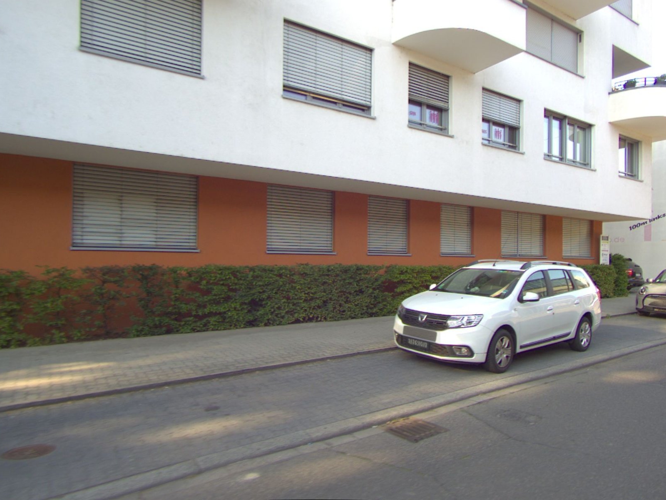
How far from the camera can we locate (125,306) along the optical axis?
7.90 m

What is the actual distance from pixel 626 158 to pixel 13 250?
20.6 metres

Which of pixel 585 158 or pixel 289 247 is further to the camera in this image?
pixel 585 158

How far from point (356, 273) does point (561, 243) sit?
10795 mm

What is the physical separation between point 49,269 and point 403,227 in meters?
8.72

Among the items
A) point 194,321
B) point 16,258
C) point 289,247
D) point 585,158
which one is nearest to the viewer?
point 16,258

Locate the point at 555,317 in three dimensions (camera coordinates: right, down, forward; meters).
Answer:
(3.66, 1.08, 6.90)

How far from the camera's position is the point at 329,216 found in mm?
10650

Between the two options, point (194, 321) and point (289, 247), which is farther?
point (289, 247)

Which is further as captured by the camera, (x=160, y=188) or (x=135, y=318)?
(x=160, y=188)

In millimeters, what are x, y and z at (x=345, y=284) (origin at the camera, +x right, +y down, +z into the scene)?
(289, 794, 9893)

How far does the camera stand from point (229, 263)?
9.05 m

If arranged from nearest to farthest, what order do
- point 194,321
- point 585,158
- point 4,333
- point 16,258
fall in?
1. point 4,333
2. point 16,258
3. point 194,321
4. point 585,158

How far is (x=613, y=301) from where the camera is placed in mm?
15349

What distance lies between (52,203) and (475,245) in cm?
1174

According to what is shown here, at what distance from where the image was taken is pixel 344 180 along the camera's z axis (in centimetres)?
943

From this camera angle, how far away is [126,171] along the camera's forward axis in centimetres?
801

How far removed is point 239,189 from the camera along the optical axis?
9.23 metres

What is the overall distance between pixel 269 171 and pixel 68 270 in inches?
164

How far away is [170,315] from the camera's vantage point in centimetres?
793

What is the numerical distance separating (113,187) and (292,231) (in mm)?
4036

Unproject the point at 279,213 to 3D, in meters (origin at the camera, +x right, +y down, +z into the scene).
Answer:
(-1.30, -0.84, 9.93)

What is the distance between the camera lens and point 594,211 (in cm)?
1569
